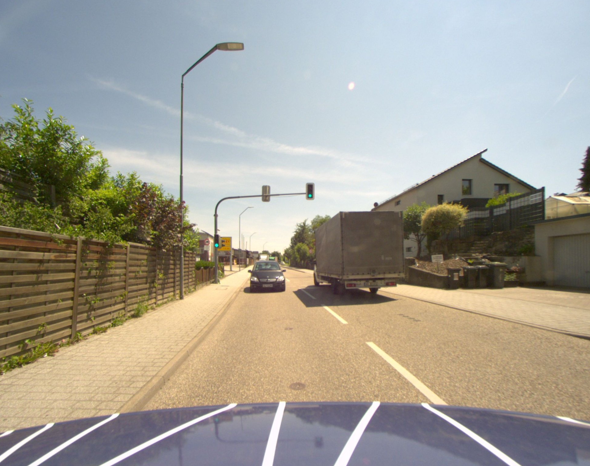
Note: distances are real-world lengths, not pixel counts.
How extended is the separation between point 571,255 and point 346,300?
30.5ft

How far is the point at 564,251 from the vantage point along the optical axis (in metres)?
12.1

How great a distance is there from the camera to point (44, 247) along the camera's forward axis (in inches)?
151

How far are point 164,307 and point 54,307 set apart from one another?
4683 mm

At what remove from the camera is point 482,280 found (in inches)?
469

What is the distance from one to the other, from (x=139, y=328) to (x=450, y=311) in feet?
27.3

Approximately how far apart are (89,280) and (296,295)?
9347 mm

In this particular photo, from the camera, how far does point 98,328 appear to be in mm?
5228

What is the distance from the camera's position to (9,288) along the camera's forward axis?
3.39m

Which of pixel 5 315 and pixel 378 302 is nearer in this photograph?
pixel 5 315

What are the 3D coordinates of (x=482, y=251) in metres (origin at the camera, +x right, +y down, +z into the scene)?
(10.38, 1.14, 15.94)

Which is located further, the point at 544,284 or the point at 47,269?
the point at 544,284

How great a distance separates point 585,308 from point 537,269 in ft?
18.8

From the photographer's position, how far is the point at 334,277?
10.9 metres

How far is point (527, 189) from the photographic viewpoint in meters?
27.1

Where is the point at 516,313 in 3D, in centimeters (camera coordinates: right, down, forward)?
(583, 214, 740)

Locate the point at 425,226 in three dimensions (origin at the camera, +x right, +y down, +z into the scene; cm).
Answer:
(769, -28, 1703)

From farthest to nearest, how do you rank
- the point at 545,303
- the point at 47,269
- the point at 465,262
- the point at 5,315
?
1. the point at 465,262
2. the point at 545,303
3. the point at 47,269
4. the point at 5,315

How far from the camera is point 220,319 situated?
7.42m

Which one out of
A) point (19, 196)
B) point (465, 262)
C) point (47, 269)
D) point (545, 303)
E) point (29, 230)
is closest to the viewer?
point (47, 269)

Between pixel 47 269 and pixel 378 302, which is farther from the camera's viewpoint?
pixel 378 302

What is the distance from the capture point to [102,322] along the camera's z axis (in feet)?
17.6

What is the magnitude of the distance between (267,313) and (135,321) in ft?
12.3
